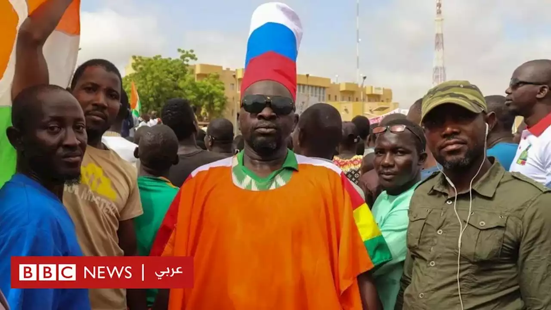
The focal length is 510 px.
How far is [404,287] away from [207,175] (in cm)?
106

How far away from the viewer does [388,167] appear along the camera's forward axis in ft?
9.30

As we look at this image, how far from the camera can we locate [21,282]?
1.52 meters

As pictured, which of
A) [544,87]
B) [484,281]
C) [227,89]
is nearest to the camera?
[484,281]

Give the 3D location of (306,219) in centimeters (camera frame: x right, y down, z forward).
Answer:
(13, 28, 222)

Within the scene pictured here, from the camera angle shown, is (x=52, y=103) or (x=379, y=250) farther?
(x=379, y=250)

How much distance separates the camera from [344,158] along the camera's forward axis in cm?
491

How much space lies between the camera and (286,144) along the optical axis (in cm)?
244

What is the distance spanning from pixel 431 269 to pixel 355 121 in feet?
16.7

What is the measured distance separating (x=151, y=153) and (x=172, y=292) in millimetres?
1138

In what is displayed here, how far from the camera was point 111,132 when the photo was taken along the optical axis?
473 cm

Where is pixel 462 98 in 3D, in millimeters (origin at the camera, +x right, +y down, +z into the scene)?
(803, -242, 2174)

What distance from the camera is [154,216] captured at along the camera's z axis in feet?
9.15

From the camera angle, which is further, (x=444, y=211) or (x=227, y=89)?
(x=227, y=89)

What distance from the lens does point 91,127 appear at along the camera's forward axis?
2504mm

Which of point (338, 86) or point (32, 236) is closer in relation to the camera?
point (32, 236)

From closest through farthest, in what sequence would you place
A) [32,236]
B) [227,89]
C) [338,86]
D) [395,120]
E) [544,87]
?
[32,236], [395,120], [544,87], [227,89], [338,86]

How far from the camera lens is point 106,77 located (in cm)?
258

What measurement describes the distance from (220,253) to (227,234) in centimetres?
9

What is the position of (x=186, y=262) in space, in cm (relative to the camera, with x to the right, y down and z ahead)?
(-39, 47, 221)

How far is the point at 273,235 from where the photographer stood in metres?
2.20

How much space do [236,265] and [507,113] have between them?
3016 mm

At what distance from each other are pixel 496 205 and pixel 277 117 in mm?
999
